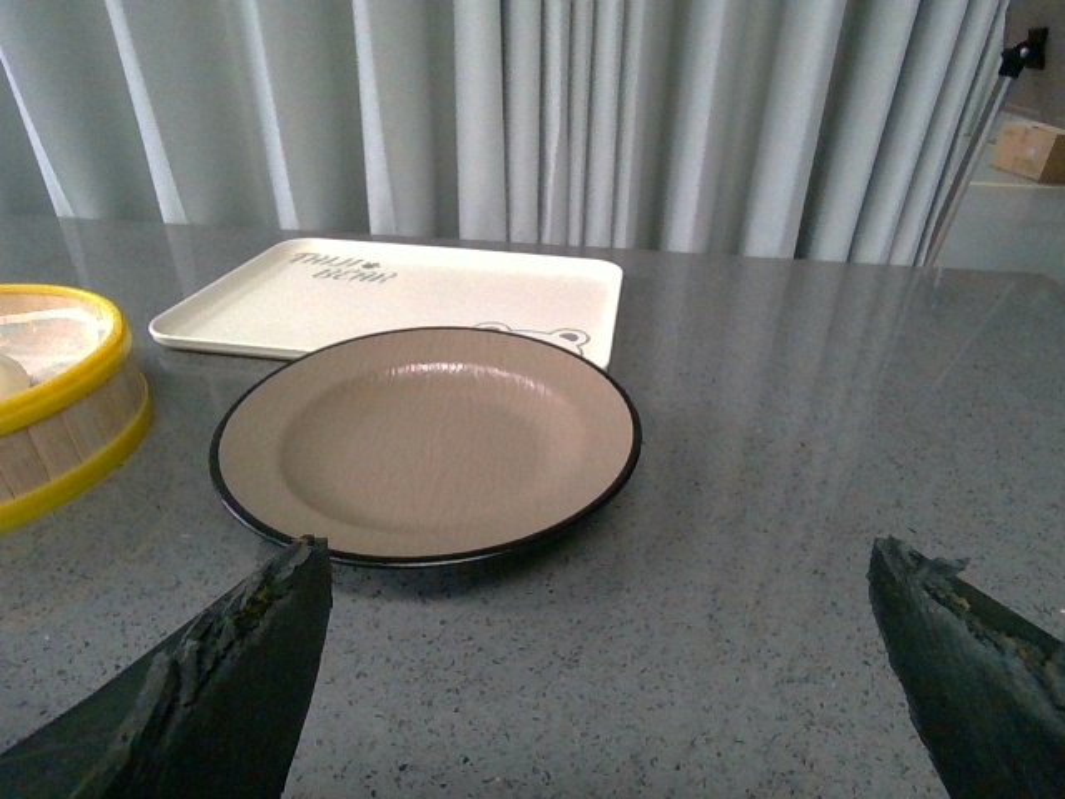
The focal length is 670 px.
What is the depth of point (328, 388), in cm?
39.7
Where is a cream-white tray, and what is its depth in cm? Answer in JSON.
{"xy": [308, 295], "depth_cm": 63.0}
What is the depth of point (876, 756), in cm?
24.3
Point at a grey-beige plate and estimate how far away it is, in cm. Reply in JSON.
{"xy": [426, 445], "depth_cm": 38.0}
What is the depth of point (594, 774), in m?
0.235
